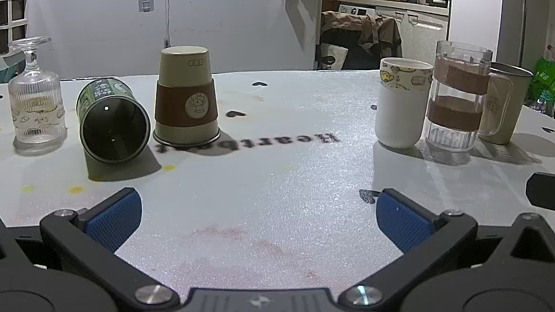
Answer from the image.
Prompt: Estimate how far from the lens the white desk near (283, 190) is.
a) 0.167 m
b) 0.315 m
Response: b)

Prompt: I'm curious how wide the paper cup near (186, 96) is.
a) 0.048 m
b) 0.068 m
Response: b)

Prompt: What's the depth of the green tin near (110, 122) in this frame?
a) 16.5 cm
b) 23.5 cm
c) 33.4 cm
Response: c)

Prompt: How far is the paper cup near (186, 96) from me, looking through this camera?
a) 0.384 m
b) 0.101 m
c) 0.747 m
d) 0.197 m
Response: a)

